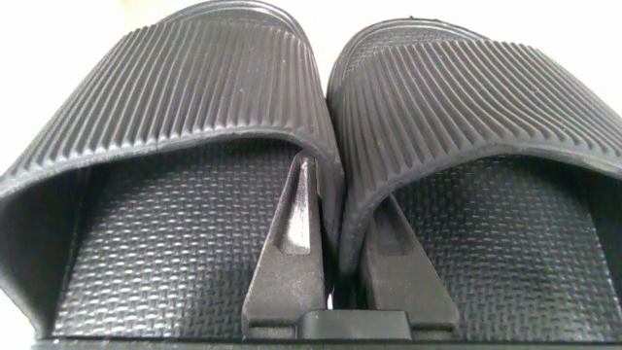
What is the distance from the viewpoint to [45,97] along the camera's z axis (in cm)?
27.1

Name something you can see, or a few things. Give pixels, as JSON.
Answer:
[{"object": "black slippers", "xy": [194, 146]}]
